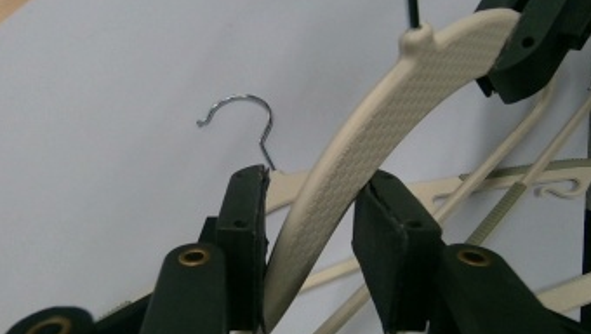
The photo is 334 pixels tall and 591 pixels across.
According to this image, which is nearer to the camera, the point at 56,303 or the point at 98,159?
the point at 56,303

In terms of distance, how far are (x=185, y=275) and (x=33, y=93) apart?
310mm

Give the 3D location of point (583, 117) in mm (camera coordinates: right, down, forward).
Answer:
(181, -31, 250)

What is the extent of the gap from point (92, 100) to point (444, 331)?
296mm

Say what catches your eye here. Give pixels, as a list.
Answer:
- wire hook [270,119]

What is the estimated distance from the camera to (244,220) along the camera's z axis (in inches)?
3.14

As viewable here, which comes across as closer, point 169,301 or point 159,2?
point 169,301

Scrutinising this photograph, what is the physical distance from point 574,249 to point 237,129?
209 millimetres

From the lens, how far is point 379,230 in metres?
0.085

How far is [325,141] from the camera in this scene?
254 millimetres

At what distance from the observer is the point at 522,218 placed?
219 millimetres

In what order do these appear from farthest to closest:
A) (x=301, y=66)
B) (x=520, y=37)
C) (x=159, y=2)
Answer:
(x=159, y=2) → (x=301, y=66) → (x=520, y=37)

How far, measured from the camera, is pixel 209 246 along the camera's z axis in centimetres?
7.6

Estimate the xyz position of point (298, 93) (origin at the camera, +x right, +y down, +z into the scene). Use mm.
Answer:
(1, -54, 280)

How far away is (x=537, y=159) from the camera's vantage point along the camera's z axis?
237mm

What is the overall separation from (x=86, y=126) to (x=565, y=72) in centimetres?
34.7

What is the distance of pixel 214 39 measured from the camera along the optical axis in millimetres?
320

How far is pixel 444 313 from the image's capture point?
0.073 metres
